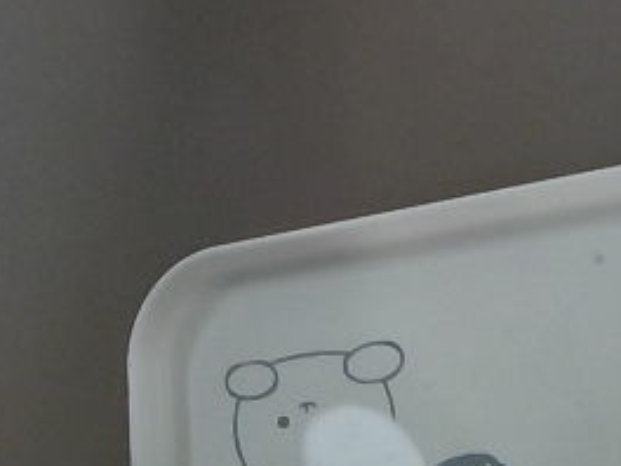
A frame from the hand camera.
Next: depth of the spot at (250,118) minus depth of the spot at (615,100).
~4.9 centimetres.

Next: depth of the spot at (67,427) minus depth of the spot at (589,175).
~5.8 centimetres.

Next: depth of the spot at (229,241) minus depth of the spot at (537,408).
~5.3 centimetres.

